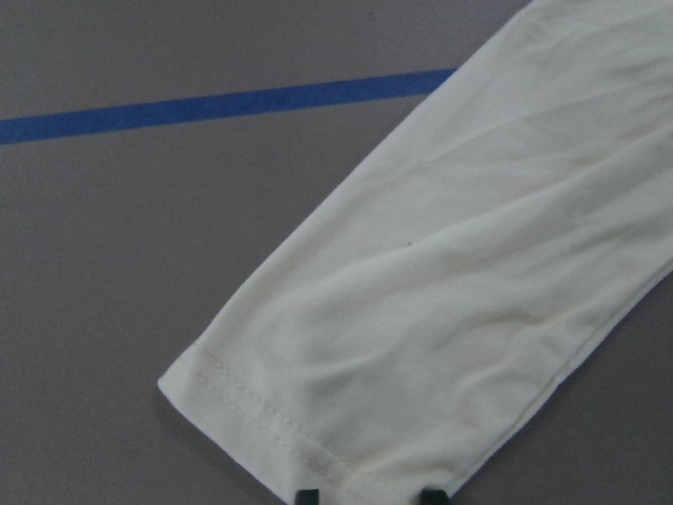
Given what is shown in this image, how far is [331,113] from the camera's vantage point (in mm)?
191

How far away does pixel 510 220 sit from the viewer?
0.183 metres

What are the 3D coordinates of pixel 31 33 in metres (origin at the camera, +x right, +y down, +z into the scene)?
(-0.119, -0.087, 0.190)

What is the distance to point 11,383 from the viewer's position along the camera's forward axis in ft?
0.531

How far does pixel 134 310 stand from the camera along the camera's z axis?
17.0 centimetres

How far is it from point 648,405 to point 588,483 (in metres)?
0.036

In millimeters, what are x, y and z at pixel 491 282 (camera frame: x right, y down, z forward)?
(56, 10, 178)

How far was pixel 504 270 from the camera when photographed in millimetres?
179

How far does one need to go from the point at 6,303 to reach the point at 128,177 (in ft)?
0.196

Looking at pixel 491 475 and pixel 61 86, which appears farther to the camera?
pixel 61 86

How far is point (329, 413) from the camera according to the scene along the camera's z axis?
16.5 cm

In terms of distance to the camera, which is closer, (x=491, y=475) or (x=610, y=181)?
(x=491, y=475)

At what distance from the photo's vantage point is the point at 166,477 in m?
0.159

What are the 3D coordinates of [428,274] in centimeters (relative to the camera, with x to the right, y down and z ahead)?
(3.3, 0.7, 17.7)

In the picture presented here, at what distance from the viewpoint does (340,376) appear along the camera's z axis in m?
0.168

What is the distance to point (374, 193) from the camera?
182 millimetres

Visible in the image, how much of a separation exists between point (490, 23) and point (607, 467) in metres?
0.177

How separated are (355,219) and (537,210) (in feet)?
0.227

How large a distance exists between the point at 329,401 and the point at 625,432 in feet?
0.344

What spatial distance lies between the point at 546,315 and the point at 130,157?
163mm

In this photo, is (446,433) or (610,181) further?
(610,181)
